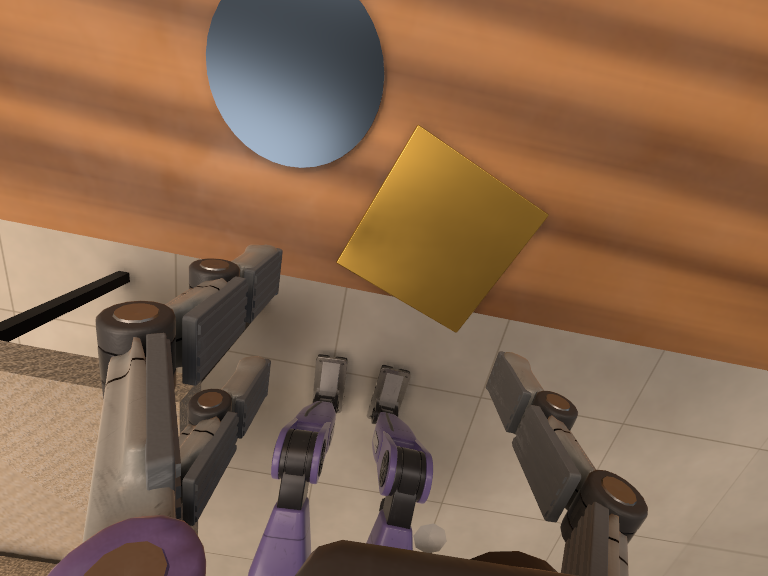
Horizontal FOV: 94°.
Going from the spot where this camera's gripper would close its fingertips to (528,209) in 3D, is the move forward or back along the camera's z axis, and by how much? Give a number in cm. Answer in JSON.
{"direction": "forward", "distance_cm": 5.0}

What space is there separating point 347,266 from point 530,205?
111 mm

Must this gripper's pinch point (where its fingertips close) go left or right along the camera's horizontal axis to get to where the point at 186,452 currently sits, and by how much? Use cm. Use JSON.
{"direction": "left", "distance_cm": 6.3}

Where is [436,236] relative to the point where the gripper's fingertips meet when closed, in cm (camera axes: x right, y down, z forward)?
(3.0, -6.2, 5.7)

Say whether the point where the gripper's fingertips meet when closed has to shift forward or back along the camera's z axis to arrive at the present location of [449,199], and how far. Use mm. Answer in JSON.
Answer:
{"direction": "forward", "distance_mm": 49}

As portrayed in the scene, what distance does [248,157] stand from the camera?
0.197 m

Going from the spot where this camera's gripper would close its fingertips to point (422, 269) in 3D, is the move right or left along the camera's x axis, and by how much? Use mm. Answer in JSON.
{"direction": "right", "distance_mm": 23}

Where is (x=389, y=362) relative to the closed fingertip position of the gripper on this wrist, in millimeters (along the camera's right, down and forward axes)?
(17, 207, 987)

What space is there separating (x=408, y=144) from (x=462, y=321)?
0.111 metres

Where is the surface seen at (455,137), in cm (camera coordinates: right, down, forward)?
(3.8, -8.1, 19.1)

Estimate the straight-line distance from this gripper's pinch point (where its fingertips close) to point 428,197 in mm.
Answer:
99

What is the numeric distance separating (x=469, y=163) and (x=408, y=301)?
0.087 meters

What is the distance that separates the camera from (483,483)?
1315 mm

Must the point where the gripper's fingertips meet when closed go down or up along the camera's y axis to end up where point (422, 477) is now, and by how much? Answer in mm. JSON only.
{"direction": "down", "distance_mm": 328}

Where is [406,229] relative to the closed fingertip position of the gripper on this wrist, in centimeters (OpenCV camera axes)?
(1.3, -6.6, 5.5)

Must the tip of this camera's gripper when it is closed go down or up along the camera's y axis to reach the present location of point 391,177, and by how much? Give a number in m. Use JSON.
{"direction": "up", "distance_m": 0.093}

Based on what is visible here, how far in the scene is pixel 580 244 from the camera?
21.0 cm

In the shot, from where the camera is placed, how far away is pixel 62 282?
1063 mm

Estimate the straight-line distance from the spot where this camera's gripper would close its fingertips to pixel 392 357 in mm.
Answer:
999

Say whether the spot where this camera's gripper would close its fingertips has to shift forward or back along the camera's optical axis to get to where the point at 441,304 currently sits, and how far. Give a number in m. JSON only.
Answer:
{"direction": "forward", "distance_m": 0.072}
